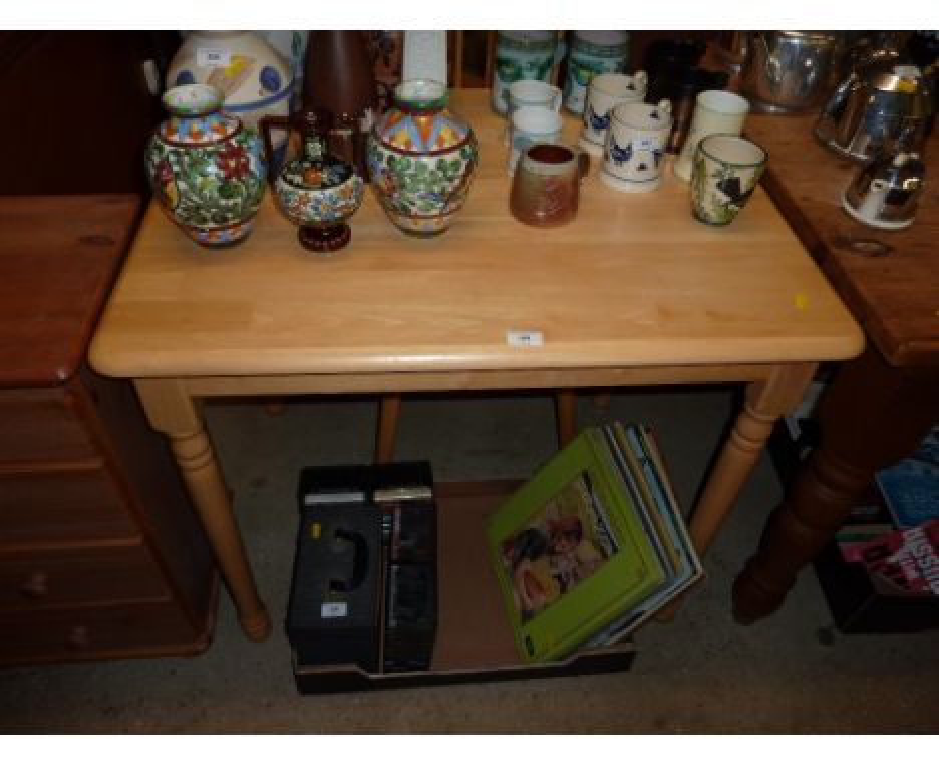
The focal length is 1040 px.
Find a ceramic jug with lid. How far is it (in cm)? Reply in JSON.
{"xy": [318, 185], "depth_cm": 136.0}
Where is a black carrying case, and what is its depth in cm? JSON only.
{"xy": [366, 569], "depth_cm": 162.8}
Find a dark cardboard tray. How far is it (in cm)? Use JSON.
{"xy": [466, 613], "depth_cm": 177.3}
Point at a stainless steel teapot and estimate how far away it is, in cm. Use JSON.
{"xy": [789, 69], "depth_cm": 167.7}
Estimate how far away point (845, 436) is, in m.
1.475
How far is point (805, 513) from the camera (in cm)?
158.9
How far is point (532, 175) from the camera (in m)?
1.441
